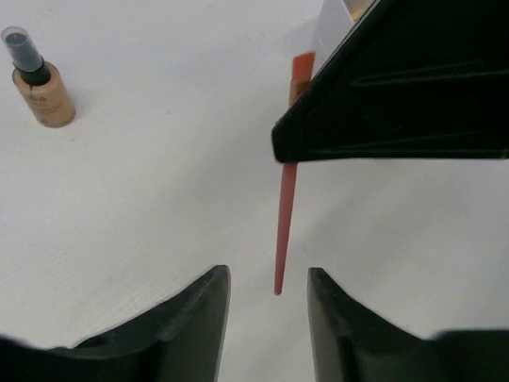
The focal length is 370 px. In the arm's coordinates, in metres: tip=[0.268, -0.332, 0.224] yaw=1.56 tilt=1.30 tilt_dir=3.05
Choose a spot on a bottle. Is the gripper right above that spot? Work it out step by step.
Bottle: pixel (37, 79)
Going straight down, the gripper lands at: (217, 337)
Offset right in the picture ≈ -0.172 m
Offset up in the picture ≈ 0.194 m
Picture right, in the arm's axes = (cos(yaw), sin(yaw)) = (cos(1.56), sin(1.56)) = (0.011, 1.000)
Picture up, in the arm's axes = (-sin(yaw), cos(yaw)) = (-1.000, 0.011)
Move = offset right × picture right + offset up × picture up = -0.172 × (0.011, 1.000) + 0.194 × (-1.000, 0.011) = (-0.196, -0.170) m
Target = tip + move = (0.268, -0.332) + (-0.196, -0.170) = (0.072, -0.502) m
Distance to move = √((-0.196)² + (-0.170)²) = 0.259 m
Lined up (within 0.02 m)? 0.259 ≥ 0.02, so no
